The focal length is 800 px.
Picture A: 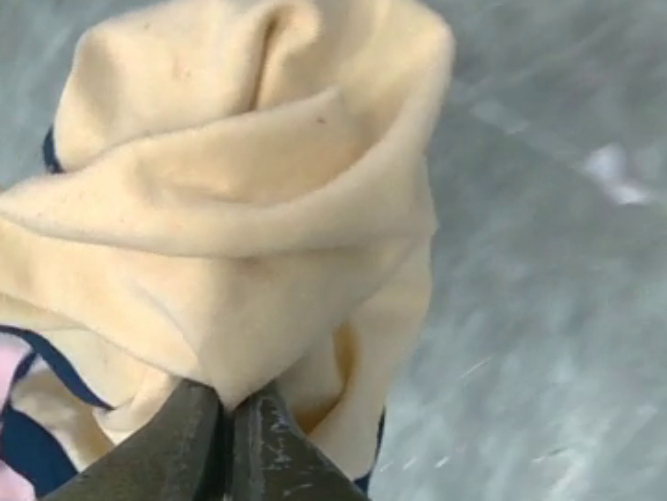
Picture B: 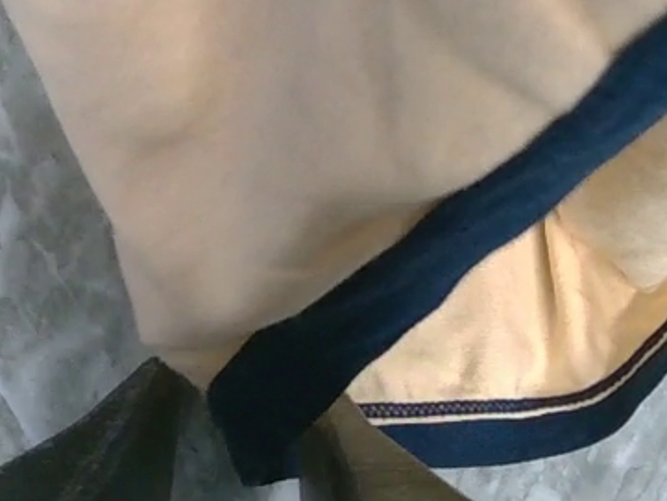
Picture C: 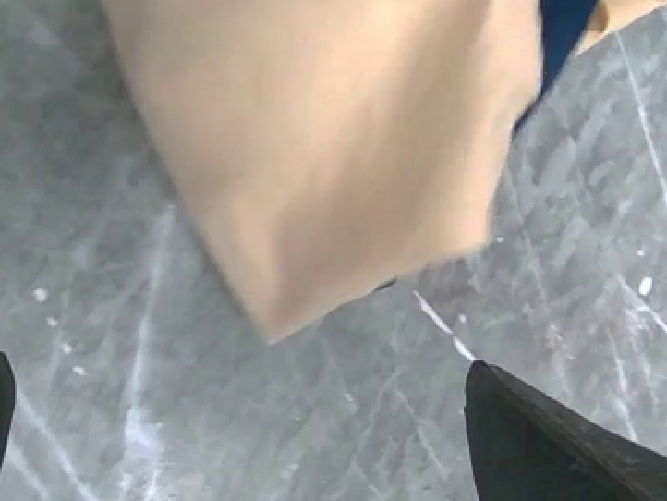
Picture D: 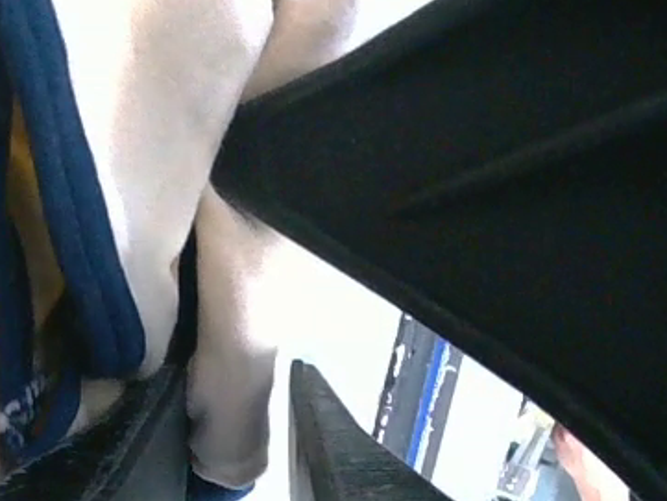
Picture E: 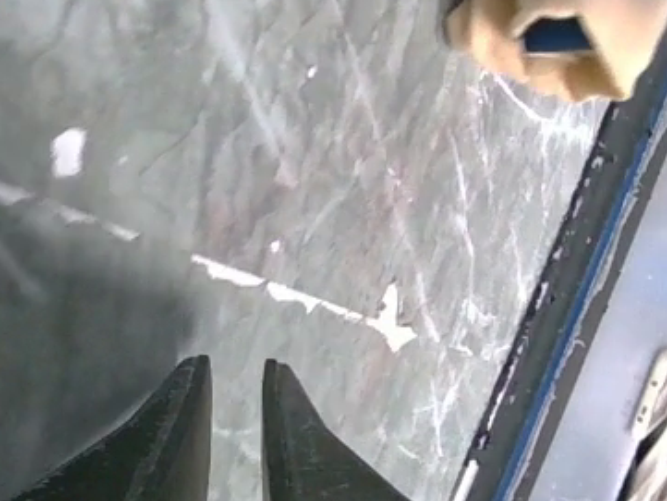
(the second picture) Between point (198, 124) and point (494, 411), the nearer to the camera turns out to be point (198, 124).
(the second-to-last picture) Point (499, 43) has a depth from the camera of 0.10 m.
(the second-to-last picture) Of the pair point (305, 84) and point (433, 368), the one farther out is point (433, 368).
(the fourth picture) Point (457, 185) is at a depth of 0.11 m.
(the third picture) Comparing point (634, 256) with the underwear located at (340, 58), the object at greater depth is point (634, 256).
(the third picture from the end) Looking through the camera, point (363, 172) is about 0.22 m away.
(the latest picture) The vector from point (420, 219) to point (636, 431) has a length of 0.56 m.
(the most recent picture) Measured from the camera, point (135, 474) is 0.09 m away.
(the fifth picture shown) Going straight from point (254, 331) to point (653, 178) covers 0.33 m.
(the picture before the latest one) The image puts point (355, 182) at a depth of 0.11 m.
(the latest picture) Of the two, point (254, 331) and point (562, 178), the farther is point (562, 178).
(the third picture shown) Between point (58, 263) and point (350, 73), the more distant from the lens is point (58, 263).
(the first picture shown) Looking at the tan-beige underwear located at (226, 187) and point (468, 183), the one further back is point (468, 183).
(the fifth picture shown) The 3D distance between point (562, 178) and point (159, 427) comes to 0.25 m.
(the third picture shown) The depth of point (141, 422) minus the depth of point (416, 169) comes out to 0.07 m.
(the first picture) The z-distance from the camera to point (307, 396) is 0.14 m.
